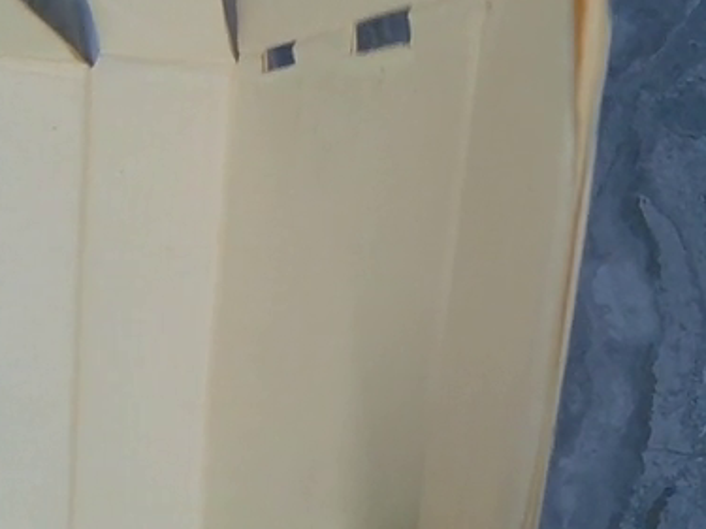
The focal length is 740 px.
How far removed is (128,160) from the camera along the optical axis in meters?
0.187

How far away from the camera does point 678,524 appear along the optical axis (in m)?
0.196

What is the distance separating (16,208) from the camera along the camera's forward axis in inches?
7.50

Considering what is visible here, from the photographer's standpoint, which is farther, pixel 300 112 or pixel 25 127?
pixel 25 127

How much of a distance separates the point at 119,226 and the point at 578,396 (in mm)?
127

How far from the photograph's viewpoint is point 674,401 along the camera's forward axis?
192mm

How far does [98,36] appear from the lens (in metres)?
0.185

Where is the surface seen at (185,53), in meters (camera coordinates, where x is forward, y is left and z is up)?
(0.182, 0.040, 0.050)

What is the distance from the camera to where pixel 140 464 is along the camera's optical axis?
0.197 meters

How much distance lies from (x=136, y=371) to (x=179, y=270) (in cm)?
3.0

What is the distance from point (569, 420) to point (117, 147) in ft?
0.448

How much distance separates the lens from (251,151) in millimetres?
175

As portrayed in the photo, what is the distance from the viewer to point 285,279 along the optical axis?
15.8cm

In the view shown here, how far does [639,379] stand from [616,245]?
37mm

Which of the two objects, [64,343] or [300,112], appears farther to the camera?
[64,343]

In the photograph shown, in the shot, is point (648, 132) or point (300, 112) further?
point (648, 132)

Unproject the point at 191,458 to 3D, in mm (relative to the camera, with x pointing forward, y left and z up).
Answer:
(195, 43, -52)

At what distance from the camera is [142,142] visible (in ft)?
0.610

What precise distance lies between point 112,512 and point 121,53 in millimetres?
120

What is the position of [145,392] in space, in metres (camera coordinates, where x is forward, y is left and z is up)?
(0.194, 0.054, -0.034)

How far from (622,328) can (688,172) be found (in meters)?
0.044
